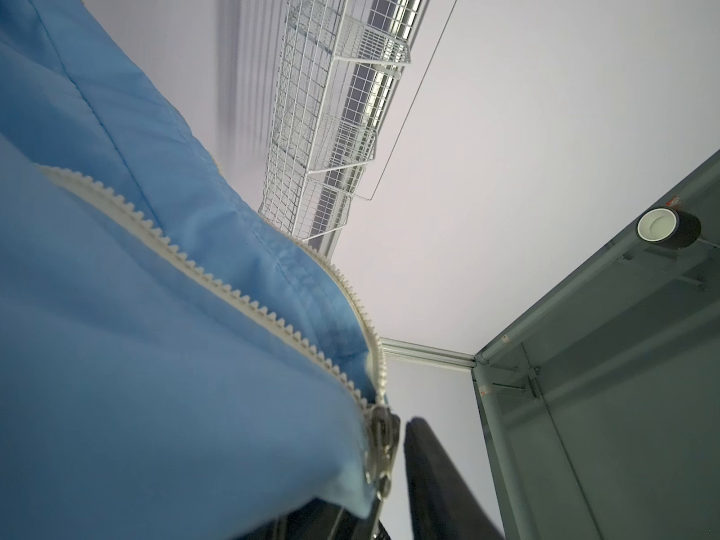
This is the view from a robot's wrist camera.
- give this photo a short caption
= upward view past a zipped fabric item to a caged ceiling light
- Which lies at the greater depth: the surface at (18, 38) or the cream zipper near (233, 295)?
= surface at (18, 38)
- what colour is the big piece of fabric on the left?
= light blue
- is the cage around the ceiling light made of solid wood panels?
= no, it's white wire mesh
- How much distance separates the camera from the surface at (533, 198), in cm? Digits only.
= 55.6
